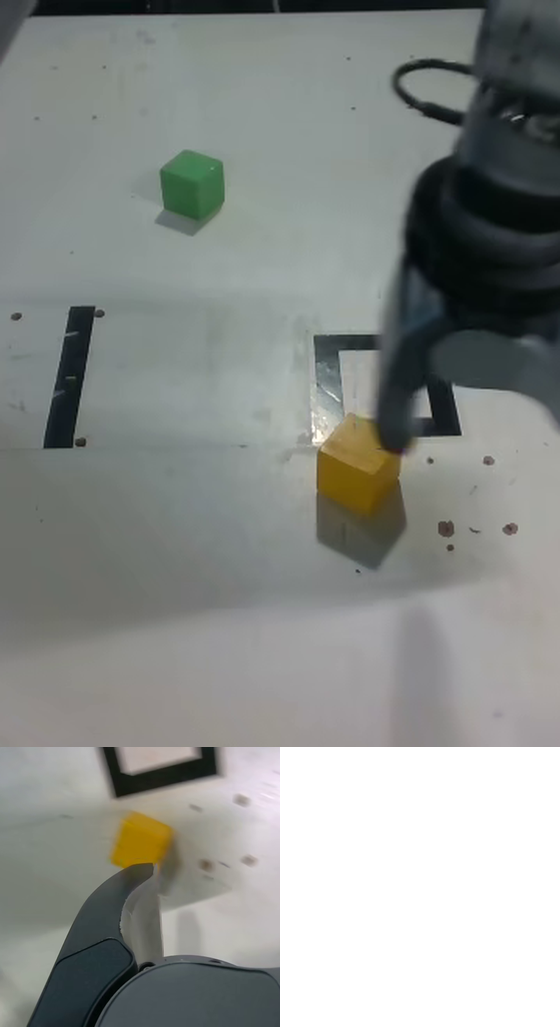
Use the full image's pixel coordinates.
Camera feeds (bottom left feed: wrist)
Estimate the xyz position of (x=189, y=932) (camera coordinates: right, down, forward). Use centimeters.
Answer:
(5.8, 5.3, 26.2)

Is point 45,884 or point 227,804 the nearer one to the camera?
point 227,804

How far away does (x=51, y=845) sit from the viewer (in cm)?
25.1

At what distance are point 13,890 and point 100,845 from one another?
0.466 feet

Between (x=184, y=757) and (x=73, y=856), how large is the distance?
0.486 feet

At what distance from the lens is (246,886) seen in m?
0.22

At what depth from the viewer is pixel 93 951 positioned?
7.2 cm

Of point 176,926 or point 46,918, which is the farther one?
point 46,918

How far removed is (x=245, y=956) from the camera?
259 mm

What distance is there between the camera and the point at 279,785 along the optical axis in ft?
0.56

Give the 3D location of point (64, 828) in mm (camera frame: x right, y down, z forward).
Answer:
(-77, -60, 237)

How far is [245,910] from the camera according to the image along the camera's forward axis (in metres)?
0.23

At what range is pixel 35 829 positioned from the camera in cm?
24.6

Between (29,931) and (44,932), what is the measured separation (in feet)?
0.08

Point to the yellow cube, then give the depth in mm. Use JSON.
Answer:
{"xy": [140, 841], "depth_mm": 184}

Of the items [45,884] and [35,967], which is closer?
[45,884]

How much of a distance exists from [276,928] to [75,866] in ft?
0.74

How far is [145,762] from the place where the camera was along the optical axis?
18.9 cm
